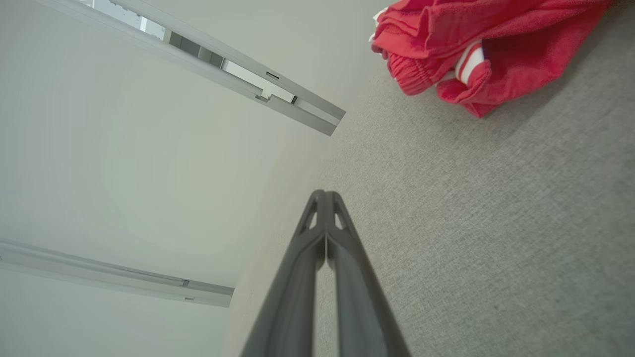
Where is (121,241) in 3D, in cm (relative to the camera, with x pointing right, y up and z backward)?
(-79.8, -26.4, -97.7)

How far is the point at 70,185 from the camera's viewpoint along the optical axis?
799 mm

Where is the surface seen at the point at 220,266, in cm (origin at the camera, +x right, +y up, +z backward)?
(-44.6, -41.1, -112.3)

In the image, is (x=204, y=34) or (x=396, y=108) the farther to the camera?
(x=204, y=34)

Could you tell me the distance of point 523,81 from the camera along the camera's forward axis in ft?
0.430

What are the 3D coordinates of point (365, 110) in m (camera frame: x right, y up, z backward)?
(0.067, 0.092, -0.340)

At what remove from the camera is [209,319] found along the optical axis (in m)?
1.053

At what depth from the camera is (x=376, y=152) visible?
0.883ft

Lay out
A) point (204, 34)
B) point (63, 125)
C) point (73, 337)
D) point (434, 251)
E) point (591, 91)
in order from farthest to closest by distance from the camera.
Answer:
point (73, 337), point (63, 125), point (204, 34), point (434, 251), point (591, 91)

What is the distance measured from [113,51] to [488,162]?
2.639ft

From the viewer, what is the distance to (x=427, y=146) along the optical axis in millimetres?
207

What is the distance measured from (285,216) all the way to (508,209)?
1.275 ft

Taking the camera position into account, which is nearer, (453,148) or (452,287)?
(452,287)

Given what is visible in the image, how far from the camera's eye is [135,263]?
41.81 inches

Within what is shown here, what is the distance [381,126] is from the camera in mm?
282

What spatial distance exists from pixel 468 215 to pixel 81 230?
4.241 feet

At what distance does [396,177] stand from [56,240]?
4.468 feet

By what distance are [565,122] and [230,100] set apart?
701 millimetres

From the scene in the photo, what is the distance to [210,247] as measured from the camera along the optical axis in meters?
1.046

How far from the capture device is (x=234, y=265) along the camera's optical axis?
3.703 feet

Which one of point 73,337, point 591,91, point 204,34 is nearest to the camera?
point 591,91

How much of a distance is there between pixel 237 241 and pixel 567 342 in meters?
1.059
